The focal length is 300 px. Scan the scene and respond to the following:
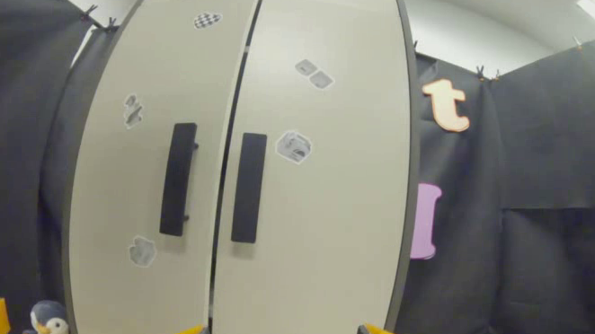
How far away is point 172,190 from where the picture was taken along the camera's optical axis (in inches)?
12.35

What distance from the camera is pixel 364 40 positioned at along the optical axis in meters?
0.39

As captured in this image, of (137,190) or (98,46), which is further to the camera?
(98,46)

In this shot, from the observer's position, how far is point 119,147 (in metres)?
0.33

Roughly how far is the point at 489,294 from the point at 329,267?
3.148ft

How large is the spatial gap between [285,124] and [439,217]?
0.78 meters

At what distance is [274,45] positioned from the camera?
0.38 meters

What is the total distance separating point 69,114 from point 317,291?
1.08 metres

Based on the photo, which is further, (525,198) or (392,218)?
(525,198)

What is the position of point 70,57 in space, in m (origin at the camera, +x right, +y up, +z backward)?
(-0.874, 0.568, -0.799)

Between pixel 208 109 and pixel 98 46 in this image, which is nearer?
pixel 208 109

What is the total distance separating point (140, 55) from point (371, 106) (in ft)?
1.14

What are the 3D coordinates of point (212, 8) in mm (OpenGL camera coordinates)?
(-128, 301, -386)

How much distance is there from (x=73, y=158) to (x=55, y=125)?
2.509 feet

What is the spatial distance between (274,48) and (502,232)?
1.05m

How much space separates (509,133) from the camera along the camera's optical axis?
3.026ft

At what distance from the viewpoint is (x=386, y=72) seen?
1.257 ft

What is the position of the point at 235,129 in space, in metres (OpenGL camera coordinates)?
(-0.074, 0.053, -0.345)

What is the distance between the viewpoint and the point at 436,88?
99.2 cm

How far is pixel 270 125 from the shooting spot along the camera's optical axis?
0.35m

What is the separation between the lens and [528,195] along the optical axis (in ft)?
2.65
